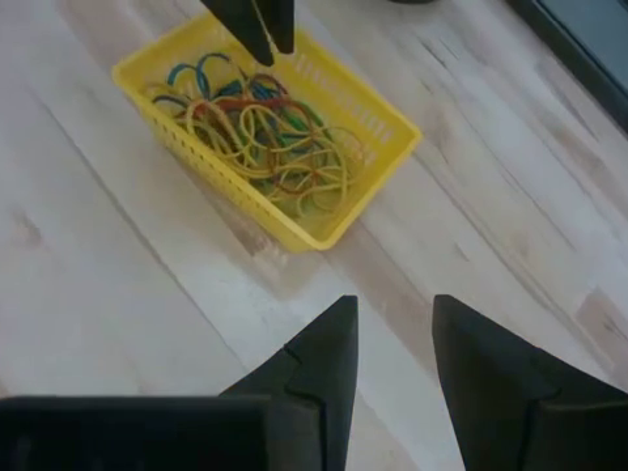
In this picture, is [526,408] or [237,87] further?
[237,87]

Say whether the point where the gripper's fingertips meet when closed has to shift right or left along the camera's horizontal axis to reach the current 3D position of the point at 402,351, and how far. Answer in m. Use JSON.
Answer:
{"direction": "right", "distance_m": 0.038}

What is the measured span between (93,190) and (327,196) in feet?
0.48

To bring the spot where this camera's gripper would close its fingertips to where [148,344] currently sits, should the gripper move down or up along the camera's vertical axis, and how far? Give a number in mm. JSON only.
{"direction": "down", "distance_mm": 42}

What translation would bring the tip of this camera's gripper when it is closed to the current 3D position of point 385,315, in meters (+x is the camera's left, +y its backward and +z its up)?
(-0.027, -0.179, -0.035)

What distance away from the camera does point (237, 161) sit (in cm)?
28.3

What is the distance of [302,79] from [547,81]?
0.916 feet

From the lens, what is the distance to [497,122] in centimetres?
38.0

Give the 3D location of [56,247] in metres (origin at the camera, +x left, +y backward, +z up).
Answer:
(0.145, -0.257, -0.007)

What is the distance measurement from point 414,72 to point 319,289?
0.730ft

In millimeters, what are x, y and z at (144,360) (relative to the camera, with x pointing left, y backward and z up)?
(93, -245, -69)

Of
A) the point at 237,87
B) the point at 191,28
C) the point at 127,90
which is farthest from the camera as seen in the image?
the point at 237,87

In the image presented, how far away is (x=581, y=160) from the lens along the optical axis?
15.33 inches

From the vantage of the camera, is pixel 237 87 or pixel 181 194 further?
pixel 237 87

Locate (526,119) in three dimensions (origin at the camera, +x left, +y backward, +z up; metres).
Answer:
(-0.205, -0.391, 0.112)

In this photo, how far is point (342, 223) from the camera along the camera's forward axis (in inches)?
9.38

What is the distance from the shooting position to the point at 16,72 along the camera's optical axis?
29.1 centimetres

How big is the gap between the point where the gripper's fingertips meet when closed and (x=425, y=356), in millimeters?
193

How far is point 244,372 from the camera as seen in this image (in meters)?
0.25

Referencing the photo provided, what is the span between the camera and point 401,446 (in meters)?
0.26

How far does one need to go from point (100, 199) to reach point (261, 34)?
0.14m

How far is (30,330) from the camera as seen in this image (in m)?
0.24

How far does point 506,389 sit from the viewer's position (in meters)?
0.06

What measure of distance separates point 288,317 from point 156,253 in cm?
8.9

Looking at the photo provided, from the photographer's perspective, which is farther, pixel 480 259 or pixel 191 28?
pixel 480 259

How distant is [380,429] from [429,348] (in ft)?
0.21

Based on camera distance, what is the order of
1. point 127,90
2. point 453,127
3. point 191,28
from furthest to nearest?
point 453,127 → point 191,28 → point 127,90
